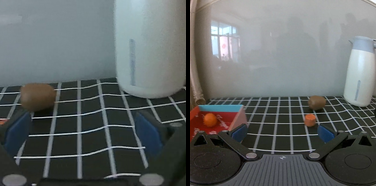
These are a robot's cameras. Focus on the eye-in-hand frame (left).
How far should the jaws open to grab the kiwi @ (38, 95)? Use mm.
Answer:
about 58mm
